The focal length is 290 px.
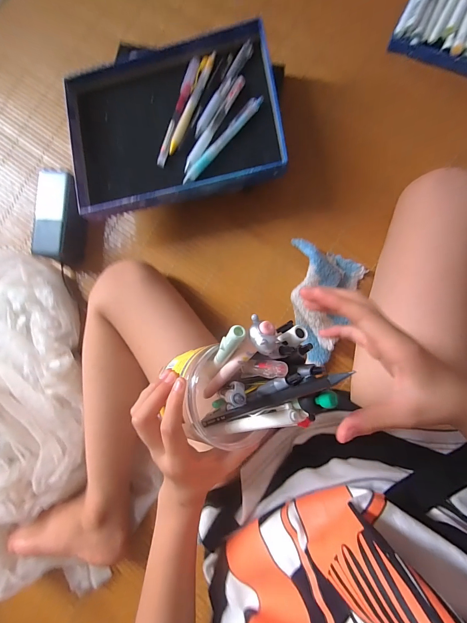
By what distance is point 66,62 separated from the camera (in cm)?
46.9

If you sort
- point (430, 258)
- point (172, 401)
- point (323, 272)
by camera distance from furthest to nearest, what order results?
point (323, 272), point (430, 258), point (172, 401)

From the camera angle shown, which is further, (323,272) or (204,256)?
(204,256)

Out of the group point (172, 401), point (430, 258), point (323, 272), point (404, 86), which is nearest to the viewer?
point (172, 401)

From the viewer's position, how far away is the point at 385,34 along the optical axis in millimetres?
400

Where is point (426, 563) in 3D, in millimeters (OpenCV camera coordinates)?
(132, 171, 197)

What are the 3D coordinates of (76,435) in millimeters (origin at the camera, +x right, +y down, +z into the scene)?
(-225, 177, 413)

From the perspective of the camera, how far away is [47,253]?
434 mm

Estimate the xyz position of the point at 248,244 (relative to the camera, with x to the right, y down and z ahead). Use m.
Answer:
(0.021, -0.098, 0.420)

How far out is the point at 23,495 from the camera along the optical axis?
1.333ft

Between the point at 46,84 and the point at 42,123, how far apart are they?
0.213 feet

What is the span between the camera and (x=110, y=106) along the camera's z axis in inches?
15.61

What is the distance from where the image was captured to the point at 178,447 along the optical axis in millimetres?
211

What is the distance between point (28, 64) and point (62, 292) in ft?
1.314

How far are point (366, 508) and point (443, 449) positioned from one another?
10.7 cm

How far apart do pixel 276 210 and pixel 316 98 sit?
177mm

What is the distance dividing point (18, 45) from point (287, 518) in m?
0.795

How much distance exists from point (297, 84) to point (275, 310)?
339 millimetres

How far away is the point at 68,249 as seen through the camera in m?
0.461

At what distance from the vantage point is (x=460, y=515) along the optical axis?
0.249 m

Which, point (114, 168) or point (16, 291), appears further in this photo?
point (16, 291)

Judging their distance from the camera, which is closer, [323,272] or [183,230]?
[323,272]

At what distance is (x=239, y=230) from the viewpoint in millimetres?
421
